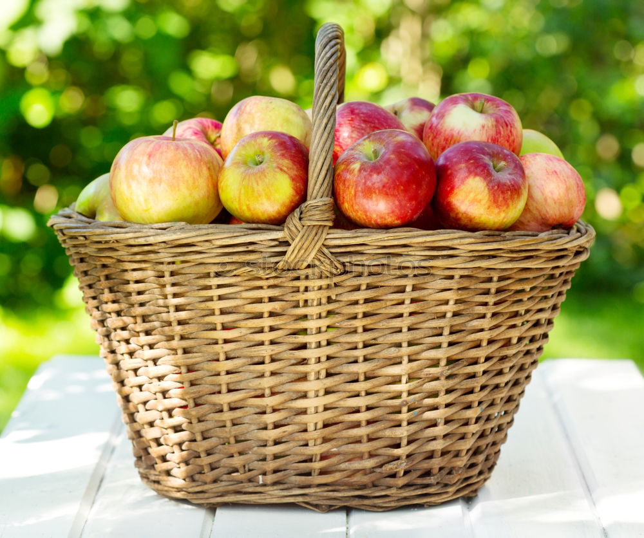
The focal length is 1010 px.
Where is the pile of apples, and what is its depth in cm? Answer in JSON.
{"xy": [369, 166], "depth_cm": 72.3}
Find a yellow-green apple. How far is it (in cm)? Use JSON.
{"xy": [166, 180], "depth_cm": 75.2}
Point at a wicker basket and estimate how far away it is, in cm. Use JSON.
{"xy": [319, 345], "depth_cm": 72.5}
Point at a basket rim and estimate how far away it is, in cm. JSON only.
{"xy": [333, 238], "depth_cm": 70.2}
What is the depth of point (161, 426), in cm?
77.1
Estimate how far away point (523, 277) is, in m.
0.744
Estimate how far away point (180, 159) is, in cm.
76.0
